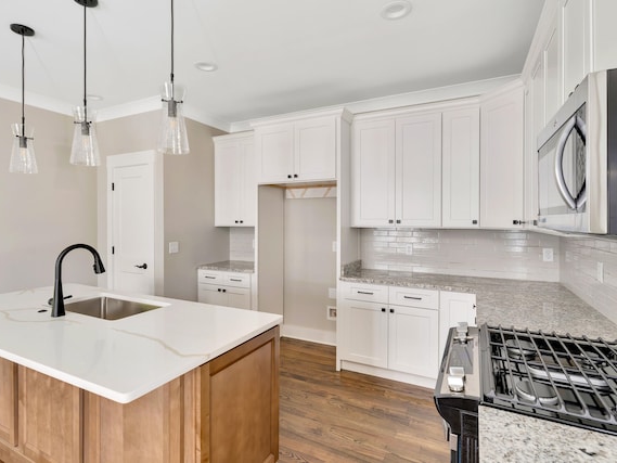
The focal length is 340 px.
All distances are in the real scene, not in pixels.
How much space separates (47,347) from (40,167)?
290 cm

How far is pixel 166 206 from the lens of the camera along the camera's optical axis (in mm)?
3570

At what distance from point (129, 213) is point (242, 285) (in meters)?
1.51

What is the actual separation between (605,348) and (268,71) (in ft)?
9.33

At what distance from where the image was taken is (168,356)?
1326 millimetres

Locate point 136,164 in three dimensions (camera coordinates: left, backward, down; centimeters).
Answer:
(191, -369, -75)

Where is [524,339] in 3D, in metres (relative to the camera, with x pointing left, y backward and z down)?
(-0.89, -1.39, 0.45)

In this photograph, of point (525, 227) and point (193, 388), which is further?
point (525, 227)

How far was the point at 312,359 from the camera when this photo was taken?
3493mm

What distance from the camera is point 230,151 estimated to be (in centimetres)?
406

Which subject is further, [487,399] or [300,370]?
[300,370]

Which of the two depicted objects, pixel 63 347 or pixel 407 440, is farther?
pixel 407 440

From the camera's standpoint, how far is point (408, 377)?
2.98m

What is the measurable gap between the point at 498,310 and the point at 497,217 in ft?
3.67

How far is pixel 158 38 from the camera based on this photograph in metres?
2.37

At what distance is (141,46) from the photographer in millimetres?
2472

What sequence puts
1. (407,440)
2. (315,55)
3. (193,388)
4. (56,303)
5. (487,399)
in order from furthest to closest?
(315,55) → (407,440) → (56,303) → (193,388) → (487,399)

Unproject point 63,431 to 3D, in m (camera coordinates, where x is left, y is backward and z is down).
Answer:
(1.18, -1.60, 0.96)

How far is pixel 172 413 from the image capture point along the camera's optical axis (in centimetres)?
136

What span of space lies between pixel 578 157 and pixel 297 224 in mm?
3266

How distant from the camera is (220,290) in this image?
12.7 feet

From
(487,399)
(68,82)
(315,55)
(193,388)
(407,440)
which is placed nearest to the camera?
(487,399)

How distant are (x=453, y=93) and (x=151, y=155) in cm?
312
